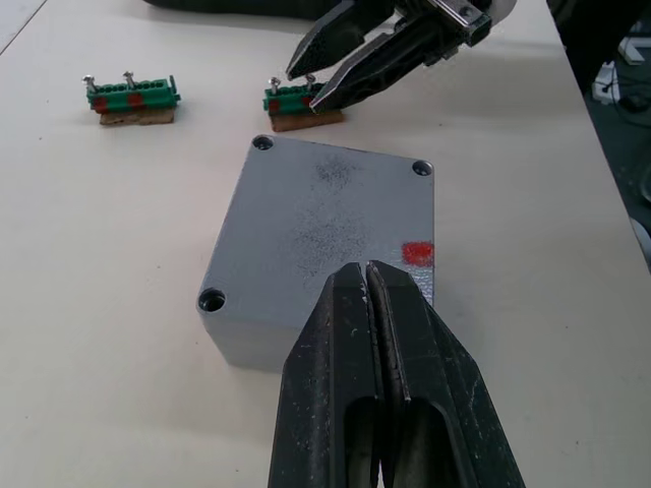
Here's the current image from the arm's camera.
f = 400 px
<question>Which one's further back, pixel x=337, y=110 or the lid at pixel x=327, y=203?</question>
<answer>Pixel x=337, y=110, by depth.</answer>
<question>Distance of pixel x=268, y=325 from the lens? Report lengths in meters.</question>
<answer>About 0.11 m.</answer>
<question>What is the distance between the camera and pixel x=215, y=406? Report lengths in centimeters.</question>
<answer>It's about 14 cm away.</answer>
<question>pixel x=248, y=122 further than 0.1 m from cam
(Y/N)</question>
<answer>Y</answer>
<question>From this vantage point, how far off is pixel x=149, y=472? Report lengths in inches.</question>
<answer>I'd estimate 5 in.</answer>
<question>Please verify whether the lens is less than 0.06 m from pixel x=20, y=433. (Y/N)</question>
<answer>N</answer>
